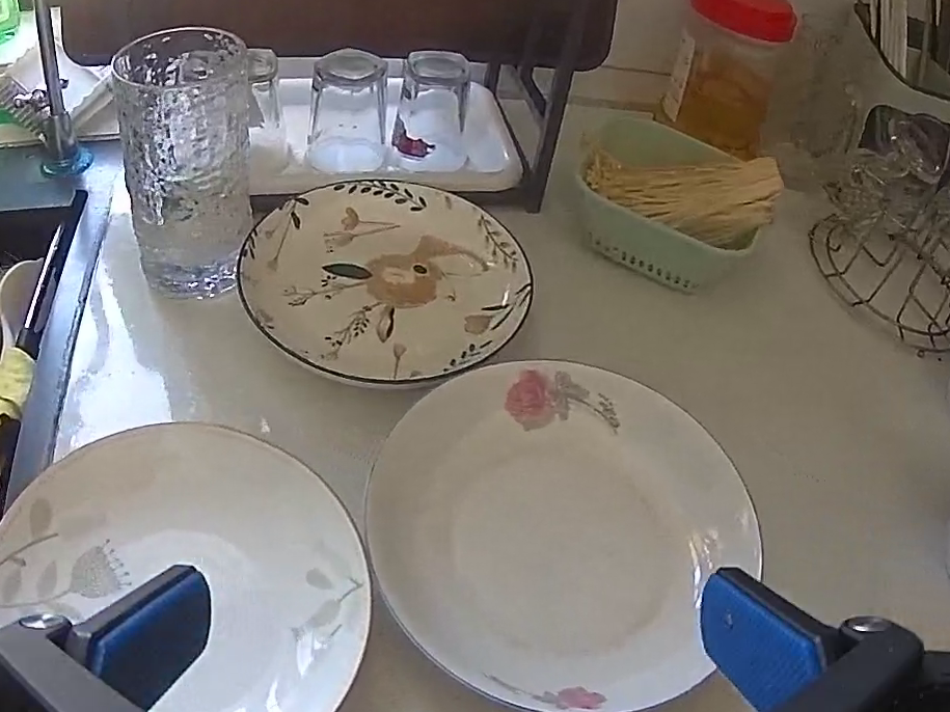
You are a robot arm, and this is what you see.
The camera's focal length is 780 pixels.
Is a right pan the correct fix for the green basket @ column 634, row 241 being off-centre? yes
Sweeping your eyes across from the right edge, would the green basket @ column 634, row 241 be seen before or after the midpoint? before
